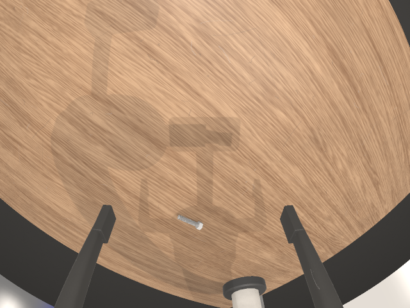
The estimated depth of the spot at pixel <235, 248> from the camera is 303 millimeters.
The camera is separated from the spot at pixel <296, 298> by 2057 millimeters.
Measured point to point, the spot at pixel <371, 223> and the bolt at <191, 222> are 345 millimeters apart.
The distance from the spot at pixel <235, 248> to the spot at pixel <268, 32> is 288 millimeters.
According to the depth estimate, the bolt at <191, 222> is 260 millimeters from the camera.
